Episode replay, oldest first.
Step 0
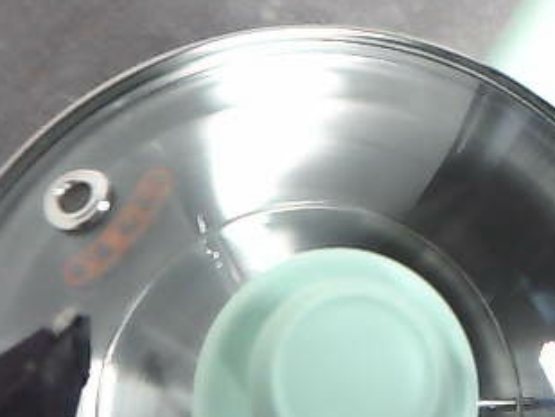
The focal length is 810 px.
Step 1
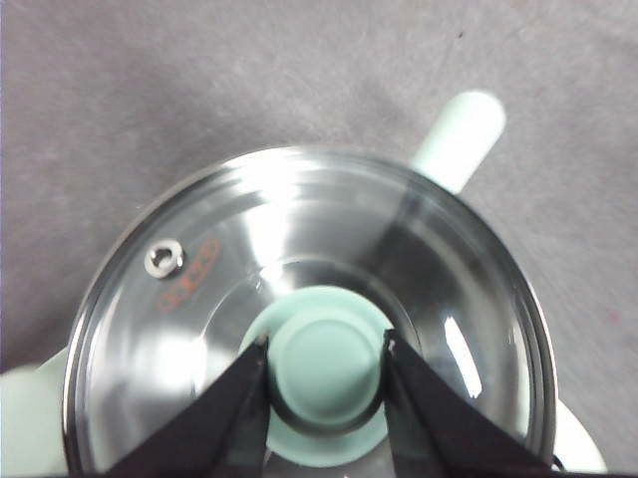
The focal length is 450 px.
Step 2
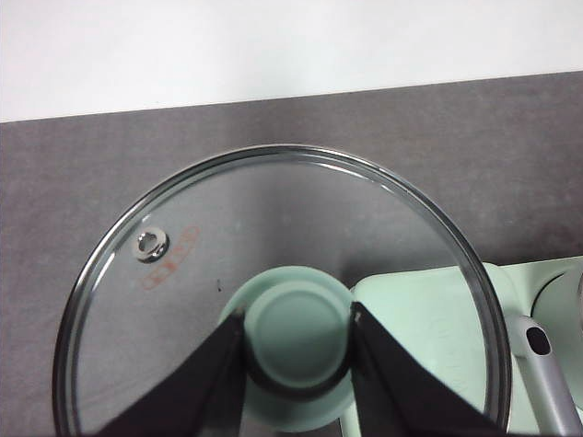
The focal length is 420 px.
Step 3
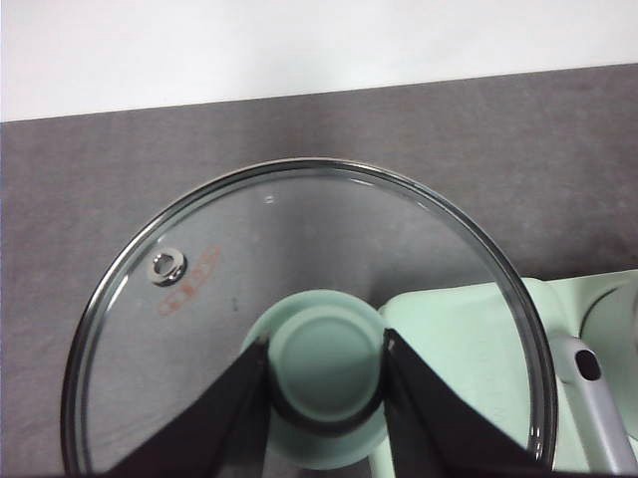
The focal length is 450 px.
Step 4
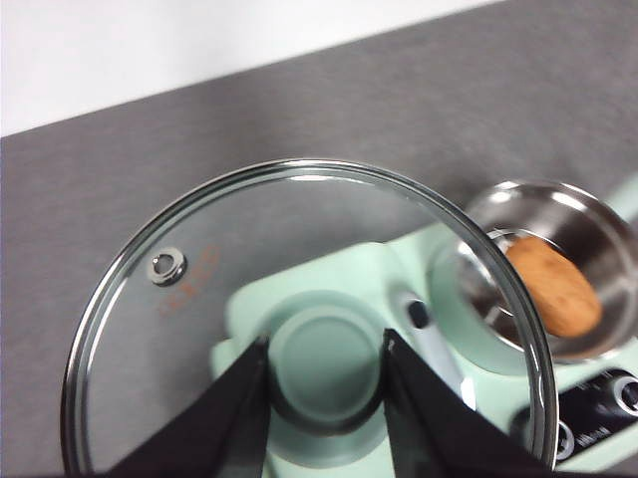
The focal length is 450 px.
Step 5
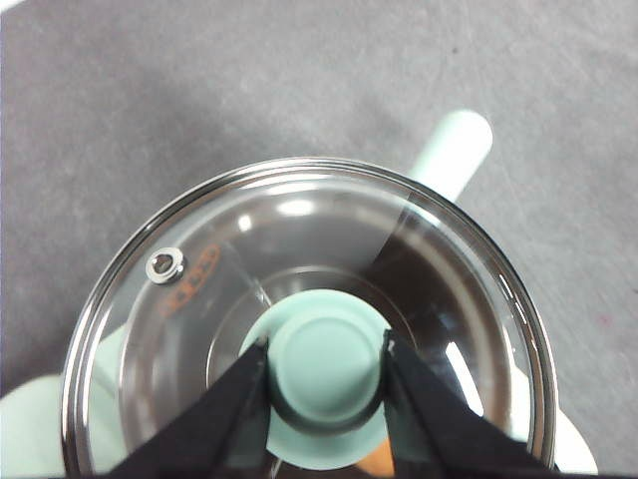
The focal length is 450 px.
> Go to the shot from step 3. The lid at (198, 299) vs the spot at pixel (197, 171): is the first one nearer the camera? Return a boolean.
true
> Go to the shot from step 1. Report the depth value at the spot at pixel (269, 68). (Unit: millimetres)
374
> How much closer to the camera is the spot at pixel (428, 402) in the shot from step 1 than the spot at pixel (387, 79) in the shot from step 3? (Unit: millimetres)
531
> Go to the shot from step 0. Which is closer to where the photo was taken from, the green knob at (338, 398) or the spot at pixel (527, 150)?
green knob at (338, 398)
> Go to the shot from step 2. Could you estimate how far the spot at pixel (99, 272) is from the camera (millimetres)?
154
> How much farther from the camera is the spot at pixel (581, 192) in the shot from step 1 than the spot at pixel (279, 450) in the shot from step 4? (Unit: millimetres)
241
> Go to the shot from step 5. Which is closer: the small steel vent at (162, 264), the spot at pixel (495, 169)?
small steel vent at (162, 264)
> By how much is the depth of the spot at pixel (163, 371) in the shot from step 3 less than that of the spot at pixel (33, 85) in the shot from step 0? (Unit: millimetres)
174
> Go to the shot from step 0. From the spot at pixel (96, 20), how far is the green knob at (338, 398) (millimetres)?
258
